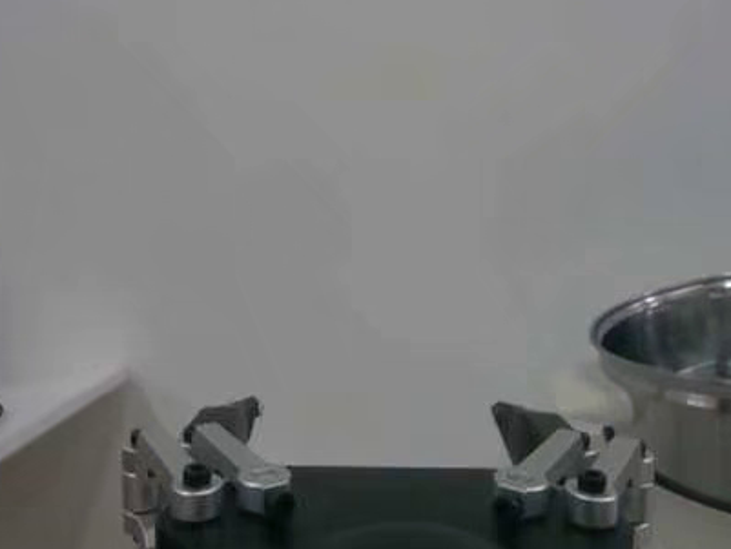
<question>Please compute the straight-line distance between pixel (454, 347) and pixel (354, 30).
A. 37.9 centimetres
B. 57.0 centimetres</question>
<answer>A</answer>
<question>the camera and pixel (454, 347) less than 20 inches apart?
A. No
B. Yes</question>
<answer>A</answer>
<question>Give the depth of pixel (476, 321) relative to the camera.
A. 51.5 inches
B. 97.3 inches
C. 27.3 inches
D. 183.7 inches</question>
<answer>C</answer>
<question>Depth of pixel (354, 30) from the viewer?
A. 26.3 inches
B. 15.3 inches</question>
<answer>A</answer>
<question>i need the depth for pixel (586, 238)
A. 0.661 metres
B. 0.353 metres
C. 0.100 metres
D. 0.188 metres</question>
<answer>A</answer>
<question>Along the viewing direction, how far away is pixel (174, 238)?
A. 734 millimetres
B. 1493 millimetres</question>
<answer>A</answer>
